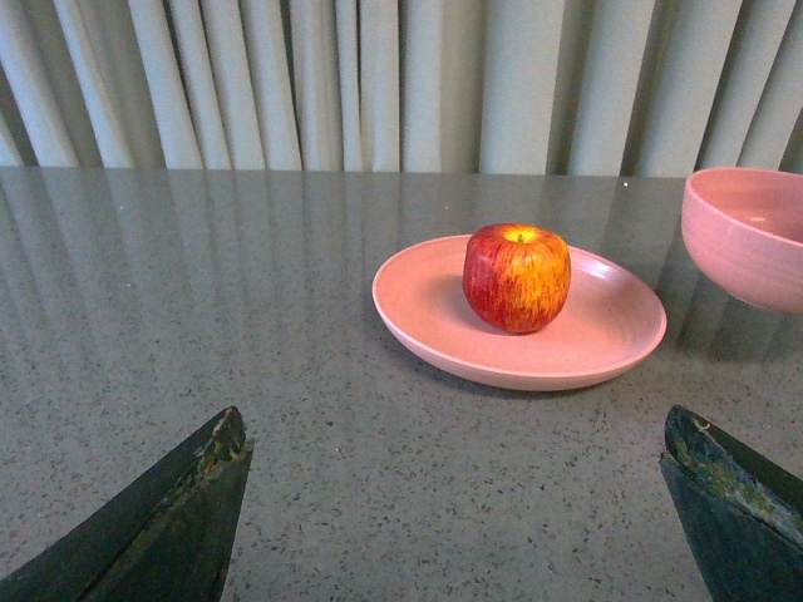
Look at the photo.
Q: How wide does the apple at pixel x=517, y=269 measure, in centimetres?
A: Best guess: 6.5 cm.
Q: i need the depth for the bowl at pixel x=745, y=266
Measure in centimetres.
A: Approximately 27.6 cm.
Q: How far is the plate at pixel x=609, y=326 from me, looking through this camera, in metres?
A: Estimated at 0.339 m.
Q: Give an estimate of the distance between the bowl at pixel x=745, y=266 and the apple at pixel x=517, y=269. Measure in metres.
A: Around 0.125 m.
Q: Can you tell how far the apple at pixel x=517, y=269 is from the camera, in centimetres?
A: That's 29.1 cm.
